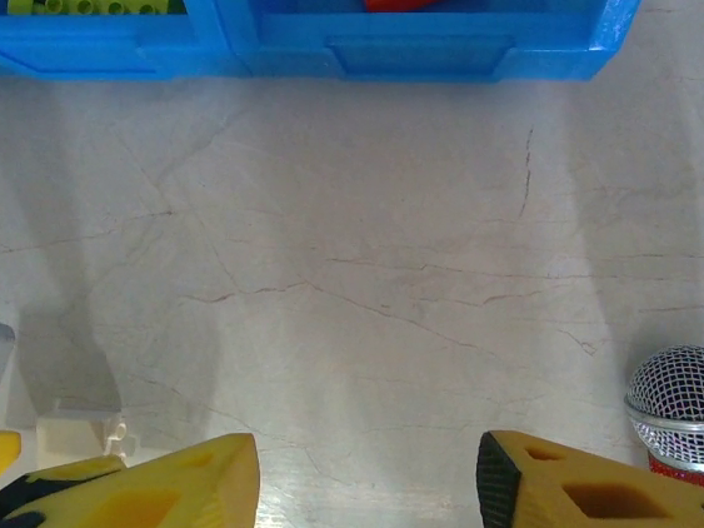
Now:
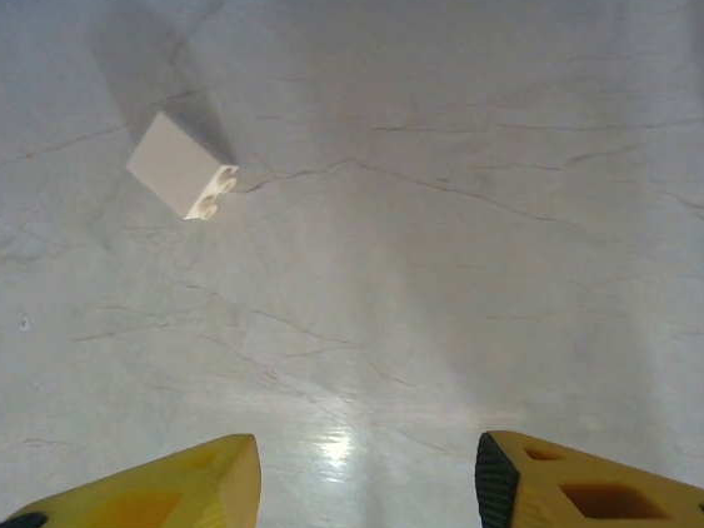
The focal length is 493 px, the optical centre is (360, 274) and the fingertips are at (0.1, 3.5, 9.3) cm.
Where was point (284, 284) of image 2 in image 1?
[239, 386]
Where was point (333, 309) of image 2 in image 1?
[282, 411]
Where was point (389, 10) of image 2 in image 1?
[348, 165]
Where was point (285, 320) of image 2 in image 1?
[237, 419]
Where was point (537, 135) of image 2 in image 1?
[461, 276]
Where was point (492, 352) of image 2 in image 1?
[419, 457]
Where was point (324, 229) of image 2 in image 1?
[280, 340]
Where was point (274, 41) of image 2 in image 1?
[250, 179]
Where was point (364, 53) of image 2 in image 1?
[325, 196]
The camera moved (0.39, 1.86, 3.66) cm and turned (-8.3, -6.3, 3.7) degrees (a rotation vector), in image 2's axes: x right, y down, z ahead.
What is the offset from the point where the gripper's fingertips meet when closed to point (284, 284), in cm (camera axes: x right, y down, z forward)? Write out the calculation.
Same point in image 1: (239, 386)
Lens distortion: small
Without the rotation = (239, 386) rotated by (8.3, 6.3, -3.7) degrees = (302, 317)
Shift in y = 317 − 284 = 33 px
Pixels from centre = 317 − 274 = 43 px
Depth = (focal length × move down − pixels from centre × move ahead) / shift = (493 × 1.86 − 43 × 3.66) / 33 = (916.98 − 157.38) / 33 = 759.6 / 33 = 23.0 cm
Right of the camera = (x − centre x) × depth / focal length = (284 − 360) × 23.0 / 493 = -3.5 cm
Down from the camera = (y − centre y) × depth / focal length = (284 − 274) × 23.0 / 493 = 0.5 cm
From the fingertips = (right, down, depth) − fingertips = (-3.5, 0.5, 23.0) − (0.1, 3.5, 9.3) = (-3.6, -3.0, 13.7) cm
Between the fingers? no
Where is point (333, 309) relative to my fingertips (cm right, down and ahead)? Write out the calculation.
Same point in image 1: (282, 411)
Lens distortion: small
Without the rotation = (282, 411) rotated by (8.3, 6.3, -3.7) degrees = (345, 338)
Shift in y = 338 − 309 = 29 px
Pixels from centre = 338 − 274 = 64 px
Depth = (focal length × move down − pixels from centre × move ahead) / shift = (493 × 1.86 − 64 × 3.66) / 29 = (916.98 − 234.24) / 29 = 682.74 / 29 = 23.5 cm
Right of the camera = (x − centre x) × depth / focal length = (333 − 360) × 23.5 / 493 = -1.3 cm
Down from the camera = (y − centre y) × depth / focal length = (309 − 274) × 23.5 / 493 = 1.7 cm
From the fingertips = (right, down, depth) − fingertips = (-1.3, 1.7, 23.5) − (0.1, 3.5, 9.3) = (-1.4, -1.8, 14.2) cm
Between the fingers? no
